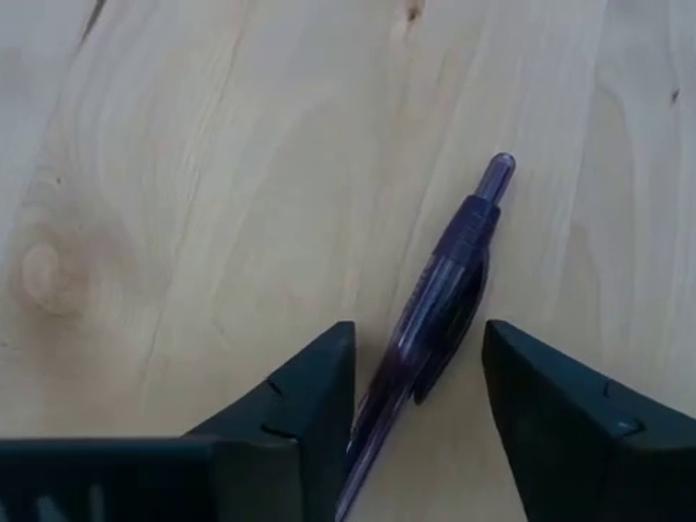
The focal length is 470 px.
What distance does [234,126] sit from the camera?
12.9 cm

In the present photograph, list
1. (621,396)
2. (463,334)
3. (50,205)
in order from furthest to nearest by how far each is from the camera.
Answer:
(50,205) > (463,334) > (621,396)

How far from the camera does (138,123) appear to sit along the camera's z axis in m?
0.133

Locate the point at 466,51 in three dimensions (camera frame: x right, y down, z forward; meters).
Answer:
(0.032, -0.056, 0.124)

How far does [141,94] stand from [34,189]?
40mm

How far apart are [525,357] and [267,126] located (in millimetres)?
88

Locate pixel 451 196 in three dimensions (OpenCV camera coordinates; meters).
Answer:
(0.027, -0.016, 0.119)

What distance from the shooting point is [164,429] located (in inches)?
4.72

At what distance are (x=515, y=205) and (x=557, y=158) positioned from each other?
0.054 ft

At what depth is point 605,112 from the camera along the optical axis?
117 millimetres

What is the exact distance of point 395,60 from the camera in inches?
4.96

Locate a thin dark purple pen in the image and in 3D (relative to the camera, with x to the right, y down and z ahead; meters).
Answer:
(434, 313), at (0.020, 0.012, 0.107)

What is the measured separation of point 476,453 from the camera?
10.9 centimetres

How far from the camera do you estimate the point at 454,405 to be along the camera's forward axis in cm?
11.1

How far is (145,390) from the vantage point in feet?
0.400

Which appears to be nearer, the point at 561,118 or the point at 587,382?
the point at 587,382

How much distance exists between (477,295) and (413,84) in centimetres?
5.8

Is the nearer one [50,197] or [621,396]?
[621,396]
